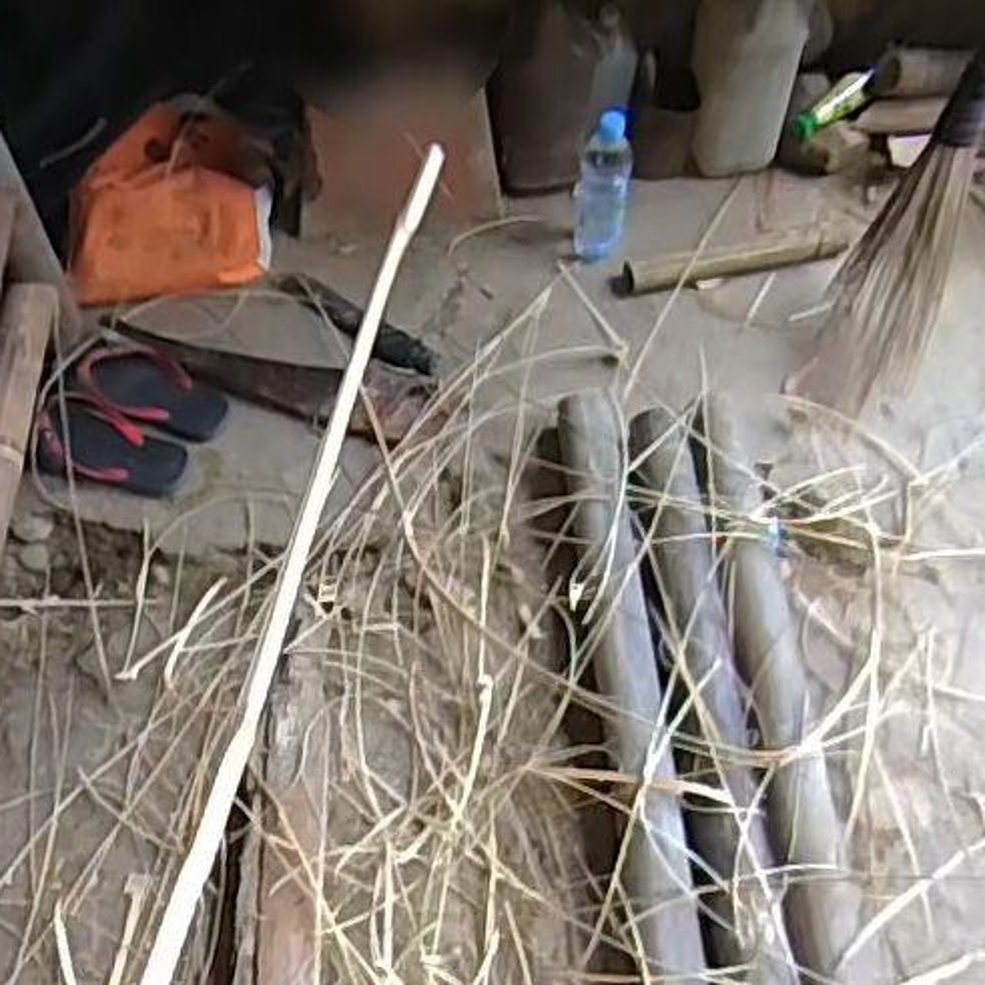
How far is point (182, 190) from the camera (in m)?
1.567
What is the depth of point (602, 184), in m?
1.491
